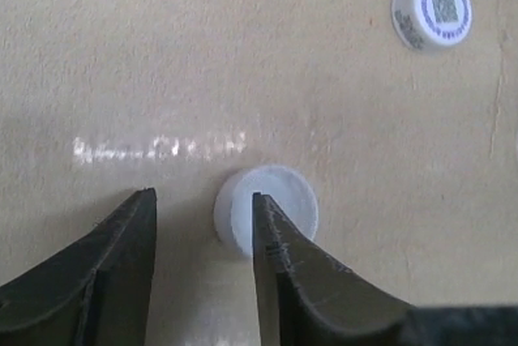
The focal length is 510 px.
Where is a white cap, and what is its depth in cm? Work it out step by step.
Location: (432, 4)
Edge pixels: (393, 22), (470, 2)
Apparent size = √((470 − 393)² + (22 − 2)²) = 80 px
Actual size ≈ 3.1 cm
Depth = focal length × actual size ÷ apparent size = 510 × 3.1 ÷ 80 = 19.8 cm
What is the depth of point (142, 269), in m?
0.116
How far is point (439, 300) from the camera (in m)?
0.192
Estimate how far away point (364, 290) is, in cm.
8.1
